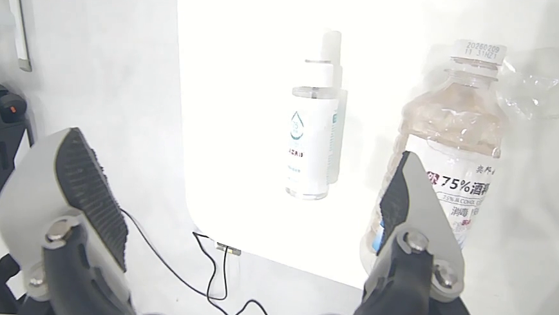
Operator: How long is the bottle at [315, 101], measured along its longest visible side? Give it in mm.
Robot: 136 mm
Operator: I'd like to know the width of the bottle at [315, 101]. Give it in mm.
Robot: 38 mm
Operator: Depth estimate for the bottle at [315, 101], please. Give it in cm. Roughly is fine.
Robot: 25 cm
